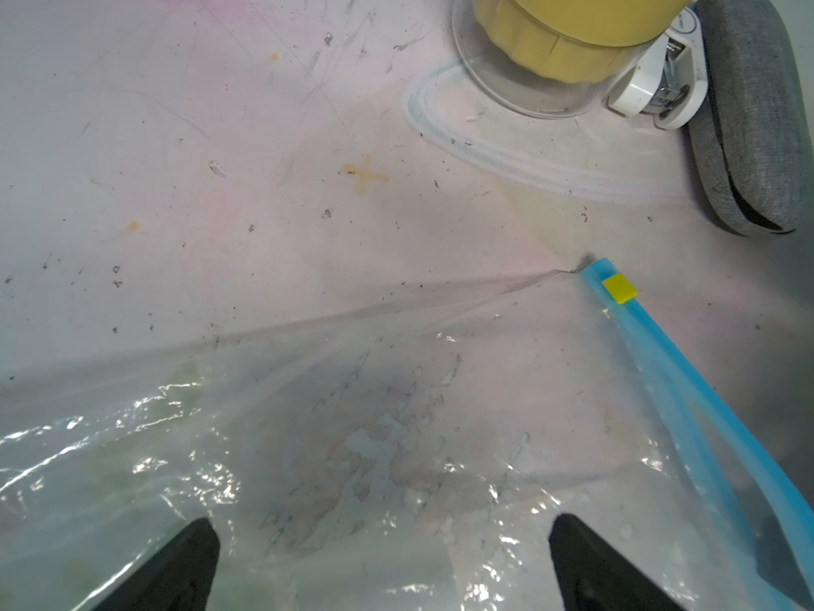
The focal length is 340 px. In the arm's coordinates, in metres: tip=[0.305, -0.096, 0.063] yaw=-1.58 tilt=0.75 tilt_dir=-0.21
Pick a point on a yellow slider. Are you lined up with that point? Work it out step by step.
Yellow slider: at (620, 288)
Where the gripper would land if it went straight down: (361, 487)
Gap right in the picture ~ 0.128 m
Gap up in the picture ~ 0.085 m
Picture right, in the arm's axes = (cos(yaw), sin(yaw)) = (cos(-1.58), sin(-1.58)) = (-0.009, -1.000)
Picture up, in the arm's axes = (-sin(yaw), cos(yaw)) = (1.000, -0.009)
Move = gap right * picture right + gap up * picture up = 0.128 * (-0.009, -1.000) + 0.085 * (1.000, -0.009) = (0.084, -0.129) m
Target = tip + move = (0.305, -0.096) + (0.084, -0.129) = (0.389, -0.225) m
Distance to move = sqrt(0.084**2 + (-0.129)**2) = 0.154 m
Lined up (within 0.02 m)? 0.154 >= 0.02, so no
